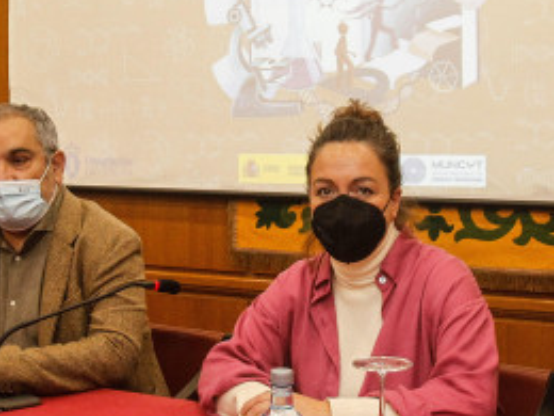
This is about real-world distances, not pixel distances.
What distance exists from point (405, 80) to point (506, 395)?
1.70m

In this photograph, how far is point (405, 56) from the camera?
3.63m

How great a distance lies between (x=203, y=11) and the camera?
13.3 ft

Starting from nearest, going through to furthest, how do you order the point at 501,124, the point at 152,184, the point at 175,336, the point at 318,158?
1. the point at 318,158
2. the point at 175,336
3. the point at 501,124
4. the point at 152,184

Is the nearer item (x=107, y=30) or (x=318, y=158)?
(x=318, y=158)

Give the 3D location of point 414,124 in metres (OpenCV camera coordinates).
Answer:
(0.50, -0.31, 3.65)

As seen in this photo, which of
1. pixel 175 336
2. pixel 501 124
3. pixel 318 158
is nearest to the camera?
pixel 318 158

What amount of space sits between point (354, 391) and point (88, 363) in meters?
0.57

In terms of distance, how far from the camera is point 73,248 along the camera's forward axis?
8.00ft

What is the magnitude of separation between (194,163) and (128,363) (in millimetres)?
1896

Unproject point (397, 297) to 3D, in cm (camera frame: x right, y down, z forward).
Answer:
(25, 18, 211)

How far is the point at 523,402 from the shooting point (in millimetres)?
2169

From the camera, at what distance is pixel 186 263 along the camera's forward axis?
4.19 m

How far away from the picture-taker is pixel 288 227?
3.95 m

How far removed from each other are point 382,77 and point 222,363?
1.87 m

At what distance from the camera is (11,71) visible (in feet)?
14.8

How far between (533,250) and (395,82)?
30.7 inches

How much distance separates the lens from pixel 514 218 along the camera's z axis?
356 centimetres

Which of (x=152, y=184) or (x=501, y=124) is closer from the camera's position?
(x=501, y=124)

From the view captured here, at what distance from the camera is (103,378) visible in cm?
223

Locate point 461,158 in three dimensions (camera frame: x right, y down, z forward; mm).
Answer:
(662, -178, 3595)

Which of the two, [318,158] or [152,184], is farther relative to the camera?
[152,184]

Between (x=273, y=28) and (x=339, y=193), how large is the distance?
74.7 inches
